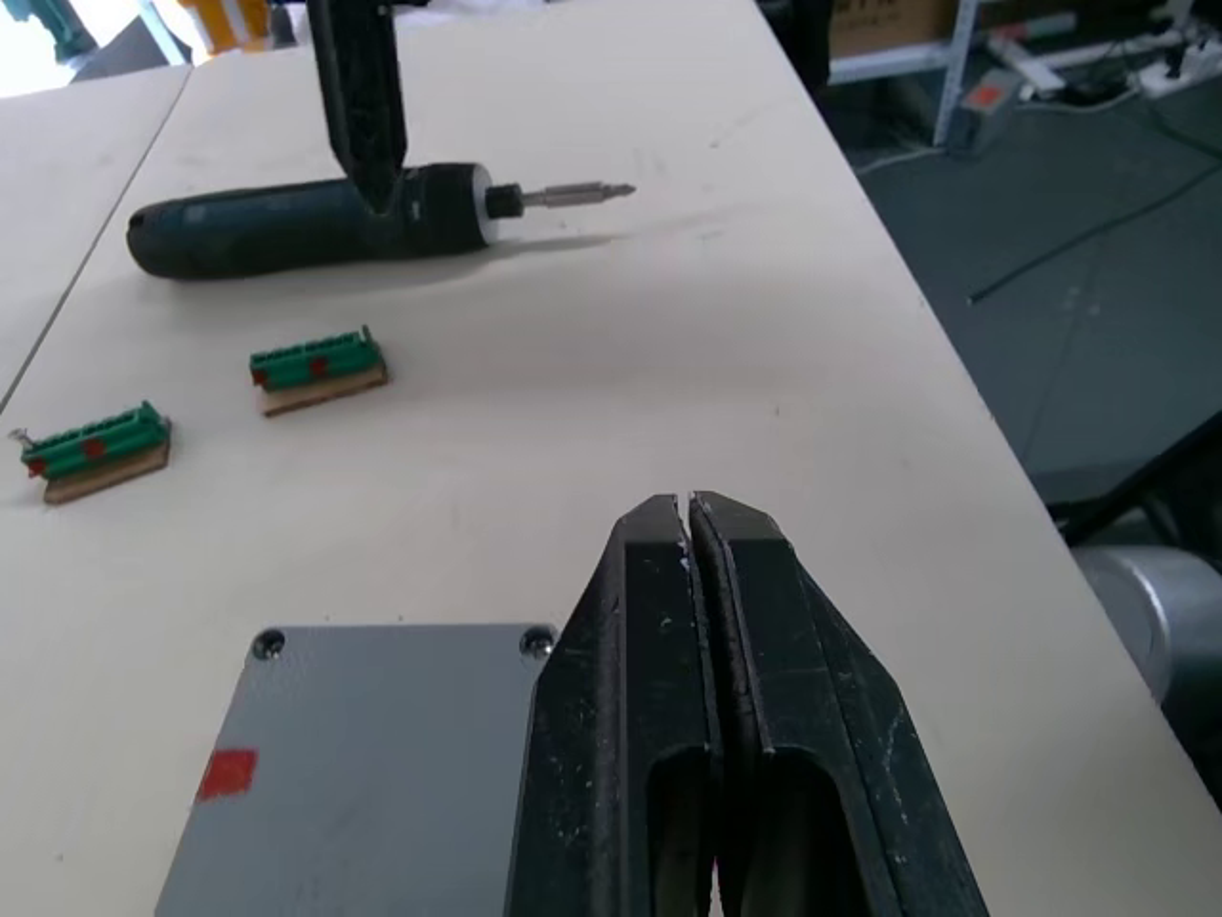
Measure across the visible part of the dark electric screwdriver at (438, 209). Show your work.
Real size ≈ 23.5 cm
Edge pixels: (128, 244), (633, 188)
Size in the image = sqrt((633 - 128)^2 + (244 - 188)^2) = 508 px
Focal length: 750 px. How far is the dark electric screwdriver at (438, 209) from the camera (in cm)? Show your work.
Distance from the camera = focal length * real size / size in the image = 750 * 23.5 / 508 = 34.7 cm
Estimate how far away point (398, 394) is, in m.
0.294
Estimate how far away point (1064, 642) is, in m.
0.205
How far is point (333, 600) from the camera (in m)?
0.237
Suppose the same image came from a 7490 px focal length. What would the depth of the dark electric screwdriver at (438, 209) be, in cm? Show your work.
Distance from the camera = focal length * real size / size in the image = 7490 * 23.5 / 508 = 346.5 cm
